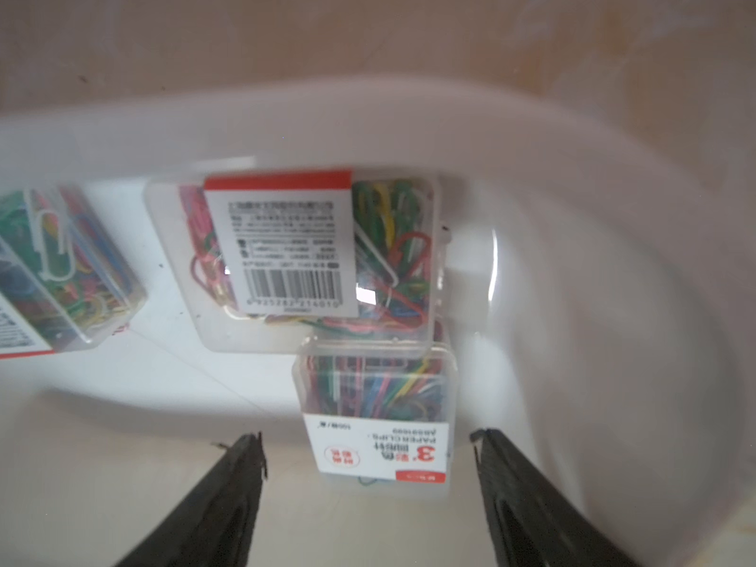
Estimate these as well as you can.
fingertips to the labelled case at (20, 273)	left by 0.108m, up by 0.045m, forward by 0.025m
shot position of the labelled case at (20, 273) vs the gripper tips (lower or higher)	higher
